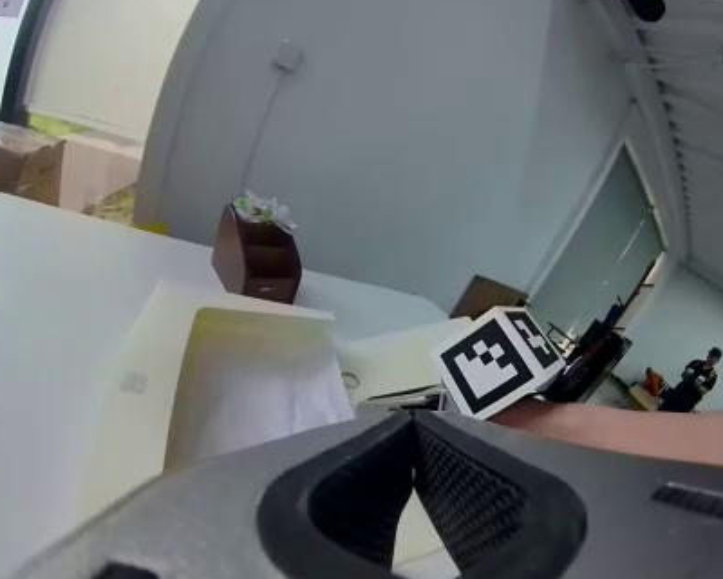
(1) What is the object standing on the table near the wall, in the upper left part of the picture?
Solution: A dark brown desk organizer with white flowers
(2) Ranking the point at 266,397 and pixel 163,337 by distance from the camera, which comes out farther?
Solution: point at 266,397
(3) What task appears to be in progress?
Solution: Apparently handling items at an open box with a gripper
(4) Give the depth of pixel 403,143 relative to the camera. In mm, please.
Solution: 1035
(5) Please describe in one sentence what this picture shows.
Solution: A tilted view from above a gripper shows a white table with an open pale box, a dark brown organizer holding artificial-looking flowers, and a cube bearing black-and-white markers, with a person in the background of the room.
